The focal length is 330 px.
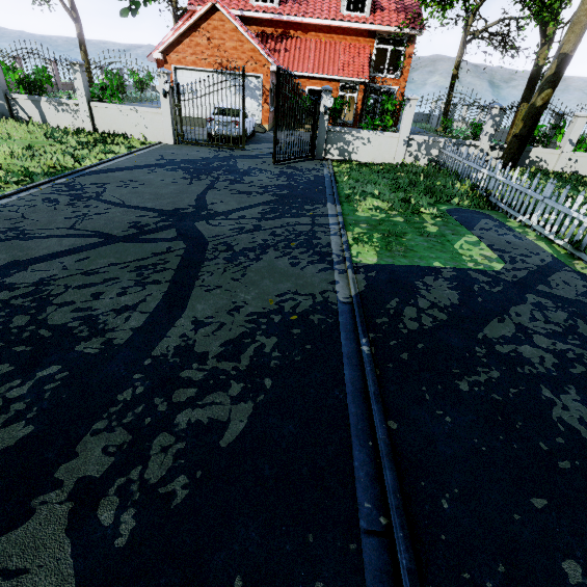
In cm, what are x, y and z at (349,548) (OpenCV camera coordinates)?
(36, 164, 214)

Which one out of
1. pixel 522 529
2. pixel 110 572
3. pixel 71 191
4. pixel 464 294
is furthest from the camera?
pixel 71 191

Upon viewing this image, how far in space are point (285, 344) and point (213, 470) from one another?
60.8 inches

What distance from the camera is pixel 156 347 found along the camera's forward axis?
11.6ft

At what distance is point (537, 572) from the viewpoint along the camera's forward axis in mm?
2042

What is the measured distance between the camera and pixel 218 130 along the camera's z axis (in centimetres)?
1364

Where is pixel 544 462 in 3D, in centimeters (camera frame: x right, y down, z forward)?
(203, 136, 265)

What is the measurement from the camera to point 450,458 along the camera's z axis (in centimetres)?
268

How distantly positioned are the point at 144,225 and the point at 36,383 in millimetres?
3882

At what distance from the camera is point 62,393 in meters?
2.96

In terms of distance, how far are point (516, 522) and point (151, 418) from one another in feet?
9.32

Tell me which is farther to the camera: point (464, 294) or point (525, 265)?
point (525, 265)

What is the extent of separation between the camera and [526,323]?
14.1 ft

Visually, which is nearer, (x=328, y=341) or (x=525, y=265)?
(x=328, y=341)

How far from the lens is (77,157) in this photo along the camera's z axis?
10148mm

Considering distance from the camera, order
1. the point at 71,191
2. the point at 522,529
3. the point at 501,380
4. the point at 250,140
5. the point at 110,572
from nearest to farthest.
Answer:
the point at 110,572, the point at 522,529, the point at 501,380, the point at 71,191, the point at 250,140

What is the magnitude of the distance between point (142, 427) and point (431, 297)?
394 centimetres

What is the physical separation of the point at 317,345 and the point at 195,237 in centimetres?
341

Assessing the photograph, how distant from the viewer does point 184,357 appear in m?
3.44

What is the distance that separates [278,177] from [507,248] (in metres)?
6.77

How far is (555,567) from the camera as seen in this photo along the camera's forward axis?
6.77 ft

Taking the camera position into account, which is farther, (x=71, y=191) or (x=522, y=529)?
(x=71, y=191)

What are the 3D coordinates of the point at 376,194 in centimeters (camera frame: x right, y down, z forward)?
(240, -284, 951)
